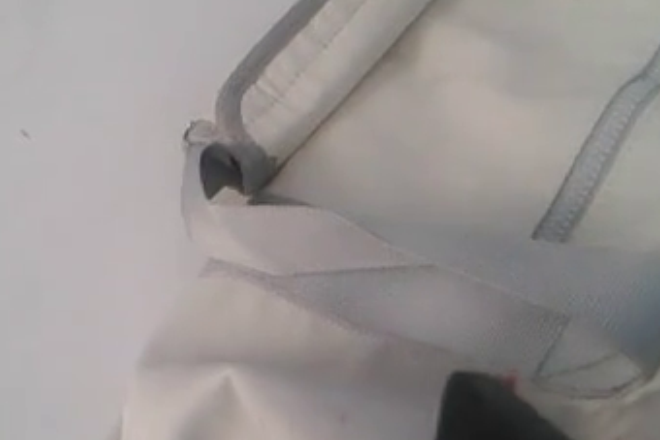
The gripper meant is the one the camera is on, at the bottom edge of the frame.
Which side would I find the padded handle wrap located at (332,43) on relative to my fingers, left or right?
right
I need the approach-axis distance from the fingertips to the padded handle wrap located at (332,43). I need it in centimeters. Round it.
28
